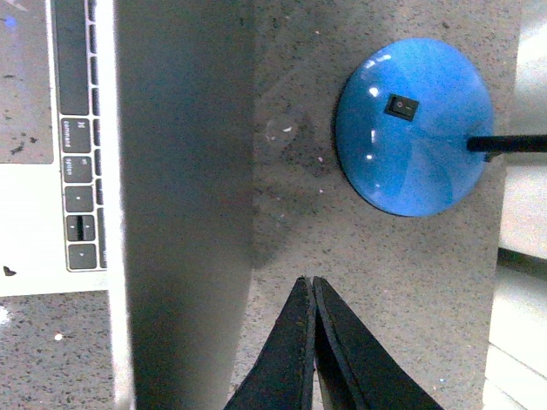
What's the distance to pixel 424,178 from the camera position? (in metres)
0.267
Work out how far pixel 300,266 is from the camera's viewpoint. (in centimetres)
27.1
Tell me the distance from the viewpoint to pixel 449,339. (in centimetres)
31.5
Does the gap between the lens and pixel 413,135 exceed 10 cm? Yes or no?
Yes.
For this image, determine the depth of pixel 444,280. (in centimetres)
30.7
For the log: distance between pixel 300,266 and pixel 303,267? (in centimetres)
0.3
